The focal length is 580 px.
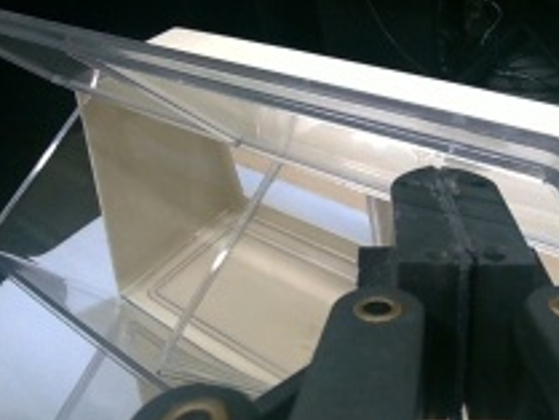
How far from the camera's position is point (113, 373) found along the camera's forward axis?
0.356 meters

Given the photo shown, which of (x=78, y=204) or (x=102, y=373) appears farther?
(x=102, y=373)

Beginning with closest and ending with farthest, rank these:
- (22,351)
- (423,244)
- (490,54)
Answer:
1. (423,244)
2. (22,351)
3. (490,54)

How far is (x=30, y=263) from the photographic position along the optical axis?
0.990 ft

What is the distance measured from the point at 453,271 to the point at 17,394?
49.5cm

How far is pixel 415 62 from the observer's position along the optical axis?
1526 millimetres

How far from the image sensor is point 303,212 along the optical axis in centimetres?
36.4

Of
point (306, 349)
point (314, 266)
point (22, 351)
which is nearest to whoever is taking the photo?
point (306, 349)

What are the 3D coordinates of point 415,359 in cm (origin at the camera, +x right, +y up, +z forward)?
(1.5, -1.6, 6.1)

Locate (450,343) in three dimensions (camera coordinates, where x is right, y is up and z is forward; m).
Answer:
(0.023, -0.018, 0.077)

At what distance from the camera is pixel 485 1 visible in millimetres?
1747

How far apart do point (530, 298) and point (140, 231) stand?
297mm

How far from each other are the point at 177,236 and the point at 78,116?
0.316 feet

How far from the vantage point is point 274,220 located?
14.60 inches

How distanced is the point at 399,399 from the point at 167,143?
297mm

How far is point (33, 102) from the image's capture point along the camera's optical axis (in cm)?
99.0

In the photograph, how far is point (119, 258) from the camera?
0.343 m

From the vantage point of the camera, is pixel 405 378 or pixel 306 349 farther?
pixel 306 349

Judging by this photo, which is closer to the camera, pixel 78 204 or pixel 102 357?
pixel 78 204

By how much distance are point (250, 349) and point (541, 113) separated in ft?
0.606

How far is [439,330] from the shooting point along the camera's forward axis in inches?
3.04

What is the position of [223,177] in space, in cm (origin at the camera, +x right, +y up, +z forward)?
(-3.3, 2.0, 37.2)

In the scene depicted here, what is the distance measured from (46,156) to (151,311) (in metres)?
0.102
